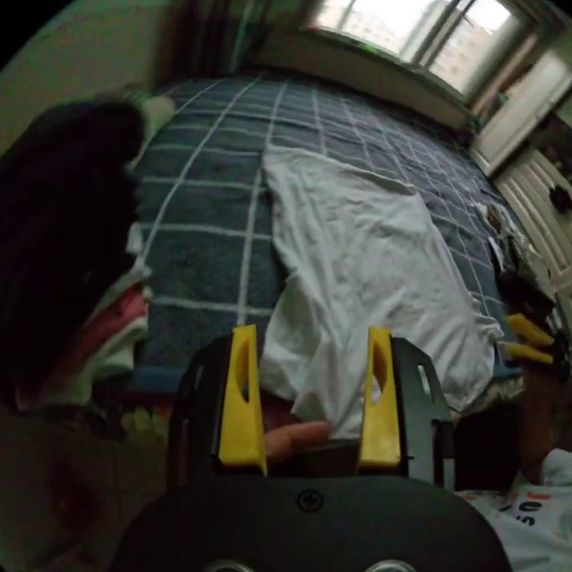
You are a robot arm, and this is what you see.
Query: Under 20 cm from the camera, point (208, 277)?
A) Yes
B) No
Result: B) No
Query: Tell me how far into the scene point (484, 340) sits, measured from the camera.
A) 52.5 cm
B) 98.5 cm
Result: A) 52.5 cm
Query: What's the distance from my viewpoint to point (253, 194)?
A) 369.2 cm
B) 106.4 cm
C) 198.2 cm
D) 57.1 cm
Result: D) 57.1 cm
